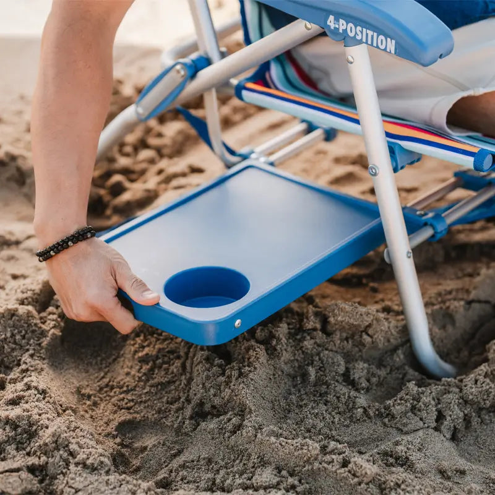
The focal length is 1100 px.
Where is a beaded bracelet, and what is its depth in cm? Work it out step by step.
Position in the image: (65, 243)
Endpoints: (38, 257), (93, 229)
Apparent size = √((93 − 38)² + (257 − 229)²) = 62 px
Physical size ≈ 6.4 cm
Distance = focal length × physical size ÷ apparent size = 1100 × 6.4 ÷ 62 = 113.5 cm
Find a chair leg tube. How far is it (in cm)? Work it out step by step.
Position in the image: (392, 210)
Endpoints: (352, 47), (432, 374)
Apparent size = √((432 − 352)² + (374 − 47)²) = 337 px
Physical size ≈ 35.0 cm
Distance = focal length × physical size ÷ apparent size = 1100 × 35.0 ÷ 337 = 114.2 cm
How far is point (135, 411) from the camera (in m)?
1.174
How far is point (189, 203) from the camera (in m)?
1.315
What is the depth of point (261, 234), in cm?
124.0
